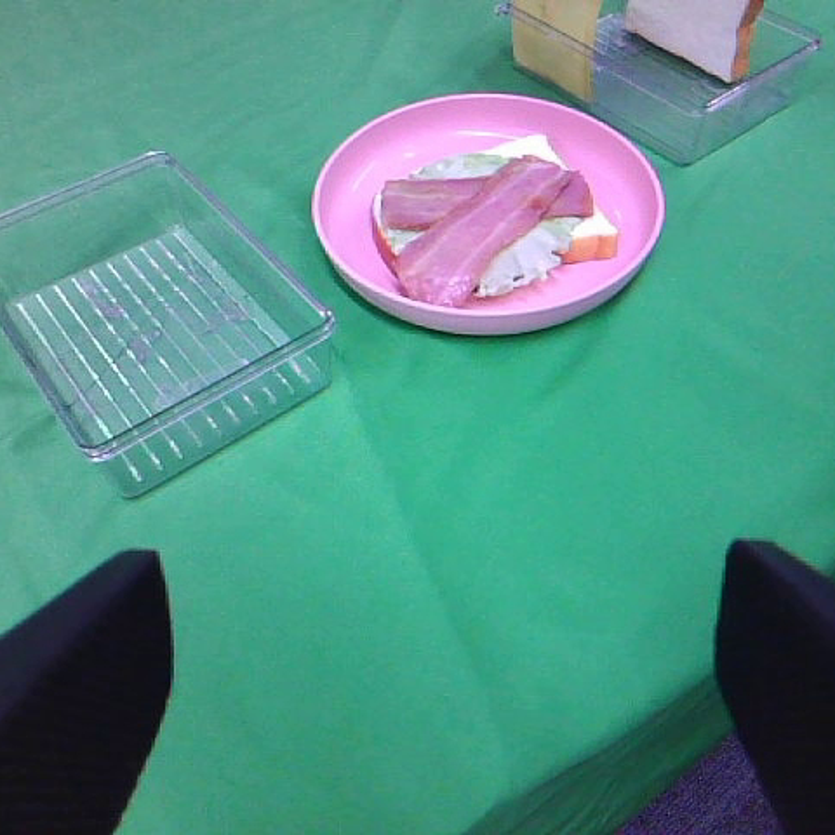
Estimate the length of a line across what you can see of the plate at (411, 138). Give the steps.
True size ≈ 20.7 cm
Opposite edges: (313, 214), (663, 214)
Apparent size = 663 - 313 = 350 px
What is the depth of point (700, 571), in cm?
39.1
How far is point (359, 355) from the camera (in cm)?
47.9
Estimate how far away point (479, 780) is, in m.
0.34
